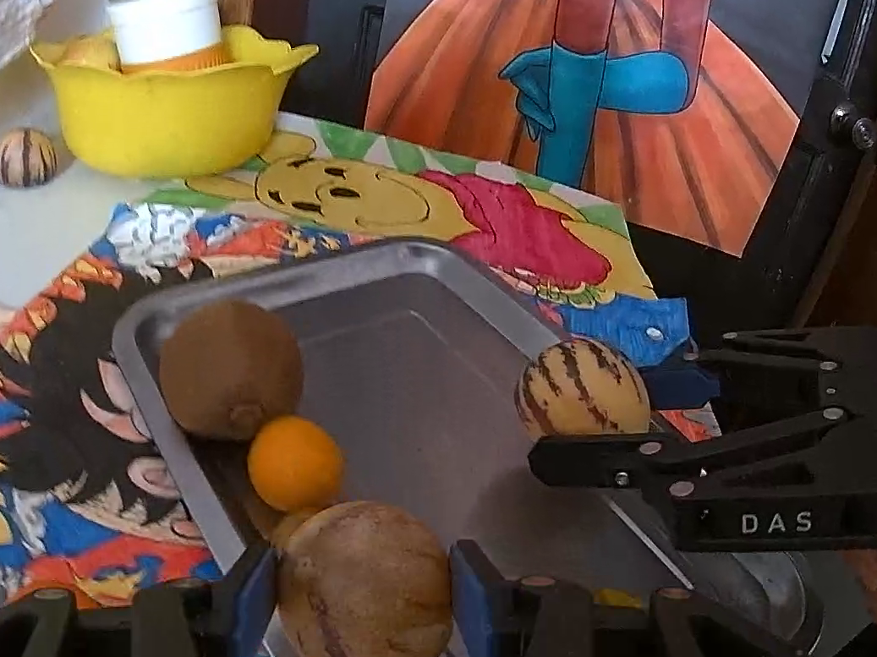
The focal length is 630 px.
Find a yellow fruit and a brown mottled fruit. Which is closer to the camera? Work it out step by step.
Yellow fruit: pixel (293, 457), depth ~ 21.0 cm
Brown mottled fruit: pixel (364, 583), depth ~ 13.9 cm
Depths: 13.9 < 21.0
Answer: brown mottled fruit
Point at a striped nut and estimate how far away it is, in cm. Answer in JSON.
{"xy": [579, 387], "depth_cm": 20.8}
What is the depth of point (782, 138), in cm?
68.3
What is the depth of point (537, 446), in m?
0.212
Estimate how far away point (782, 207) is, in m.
0.746
